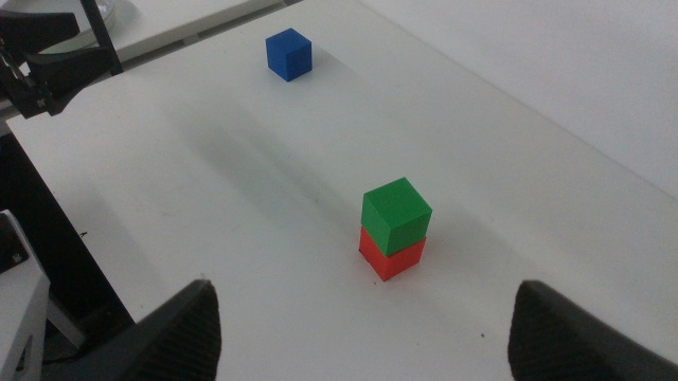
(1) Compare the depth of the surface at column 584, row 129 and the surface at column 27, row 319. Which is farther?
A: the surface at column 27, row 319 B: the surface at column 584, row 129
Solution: B
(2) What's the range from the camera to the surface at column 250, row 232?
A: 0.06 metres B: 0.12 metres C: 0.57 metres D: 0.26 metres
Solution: C
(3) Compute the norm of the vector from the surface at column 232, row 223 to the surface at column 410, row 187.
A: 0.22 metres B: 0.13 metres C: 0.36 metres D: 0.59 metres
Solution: A
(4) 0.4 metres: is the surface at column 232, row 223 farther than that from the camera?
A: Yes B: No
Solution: A
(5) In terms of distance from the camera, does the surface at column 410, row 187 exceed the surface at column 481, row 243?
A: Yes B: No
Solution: B
